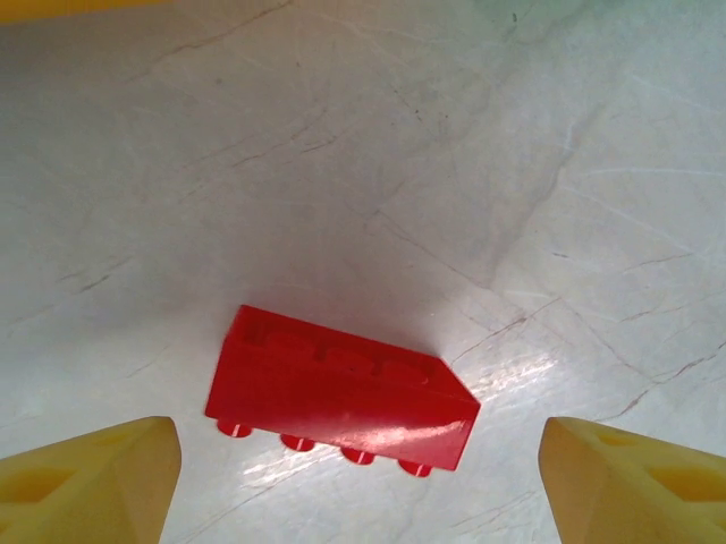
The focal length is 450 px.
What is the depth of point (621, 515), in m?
0.067
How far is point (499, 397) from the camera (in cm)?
14.5
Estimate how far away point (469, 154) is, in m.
0.129
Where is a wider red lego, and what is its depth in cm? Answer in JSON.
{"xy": [301, 380], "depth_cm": 10.1}
